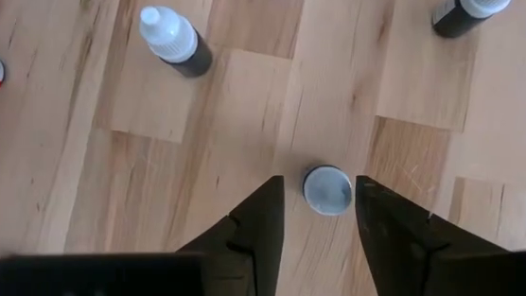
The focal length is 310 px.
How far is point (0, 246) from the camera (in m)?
0.140
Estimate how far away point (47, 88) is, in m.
0.144
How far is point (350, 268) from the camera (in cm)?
14.3
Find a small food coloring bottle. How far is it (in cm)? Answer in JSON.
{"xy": [327, 189], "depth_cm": 11.0}
